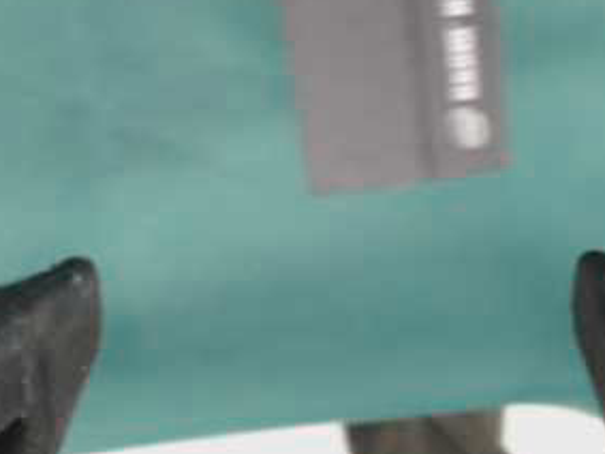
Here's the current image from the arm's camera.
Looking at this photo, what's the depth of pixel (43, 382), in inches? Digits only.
5.8
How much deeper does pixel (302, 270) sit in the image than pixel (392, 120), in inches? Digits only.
5.1
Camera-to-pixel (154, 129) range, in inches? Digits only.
17.2
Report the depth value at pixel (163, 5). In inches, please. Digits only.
16.4
